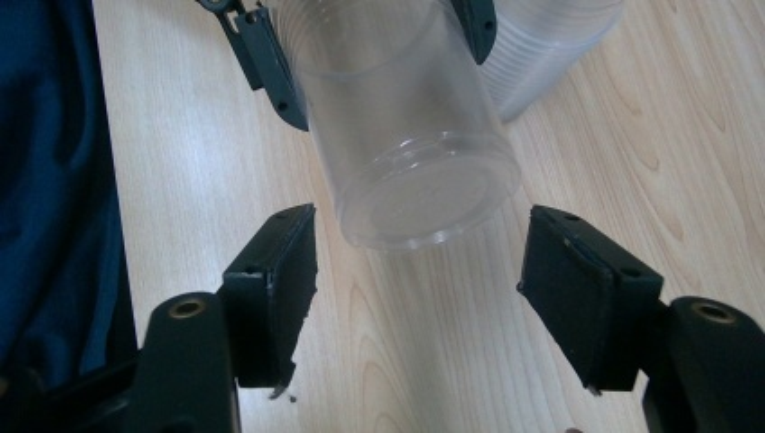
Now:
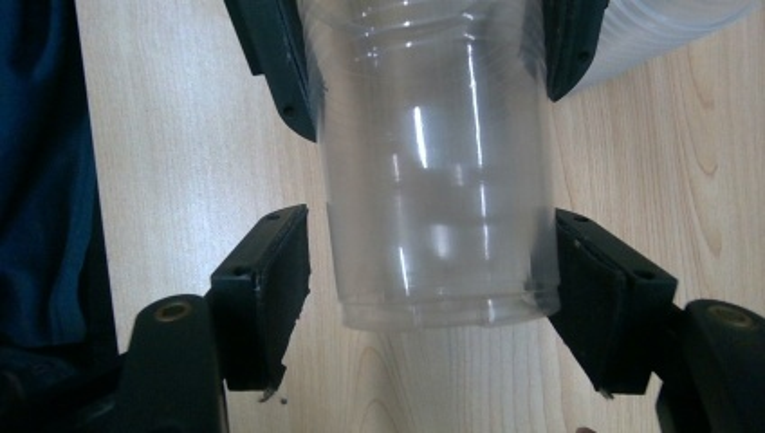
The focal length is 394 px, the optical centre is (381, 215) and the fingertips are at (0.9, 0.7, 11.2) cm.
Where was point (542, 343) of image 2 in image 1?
[534, 341]
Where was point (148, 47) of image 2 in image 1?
[162, 128]
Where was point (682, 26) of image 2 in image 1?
[575, 44]
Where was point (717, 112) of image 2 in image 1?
[646, 117]
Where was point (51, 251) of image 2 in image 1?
[82, 315]
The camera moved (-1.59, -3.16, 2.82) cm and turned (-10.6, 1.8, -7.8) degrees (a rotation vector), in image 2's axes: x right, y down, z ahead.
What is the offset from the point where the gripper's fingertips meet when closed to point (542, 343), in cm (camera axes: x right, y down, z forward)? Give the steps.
In image 1: (534, 341)
Lens distortion: small
Corrected for the turn = (534, 341) rotated by (10.6, -1.8, 7.8) degrees = (501, 281)
Shift in y = 281 − 343 = -62 px
Pixels from centre = 281 − 215 = 66 px
Depth = (focal length × move down − pixels from centre × move ahead) ÷ shift = (394 × (-3.16) − 66 × 2.82) ÷ (-62) = (-1245.04 − 186.12) ÷ (-62) = -1431.16 ÷ (-62) = 23.1 cm
Right of the camera = (x − centre x) × depth ÷ focal length = (542 − 381) × 23.1 ÷ 394 = 9.4 cm
Down from the camera = (y − centre y) × depth ÷ focal length = (343 − 215) × 23.1 ÷ 394 = 7.5 cm
Offset = (right, down, depth) − fingertips = (9.4, 7.5, 23.1) − (0.9, 0.7, 11.2) = (8.5, 6.8, 11.9) cm
If I closed now, would that point be between the fingertips? no
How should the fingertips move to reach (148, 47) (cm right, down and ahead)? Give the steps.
In image 1: (162, 128)
Lens distortion: small
Corrected for the turn = (162, 128) rotated by (10.6, -1.8, 7.8) degrees = (150, 12)
Shift in y = 12 − 47 = -35 px
Pixels from centre = 12 − 215 = -203 px
Depth = (focal length × move down − pixels from centre × move ahead) ÷ shift = (394 × (-3.16) − (-203) × 2.82) ÷ (-35) = (-1245.04 − (-572.46)) ÷ (-35) = -672.58 ÷ (-35) = 19.2 cm
Right of the camera ≈ -11.5 cm
Down from the camera ≈ -8.3 cm
Offset = (right, down, depth) − fingertips = (-11.5, -8.3, 19.2) − (0.9, 0.7, 11.2) = (-12.4, -9.0, 8.0) cm
If I closed now, would that point be between the fingertips? no
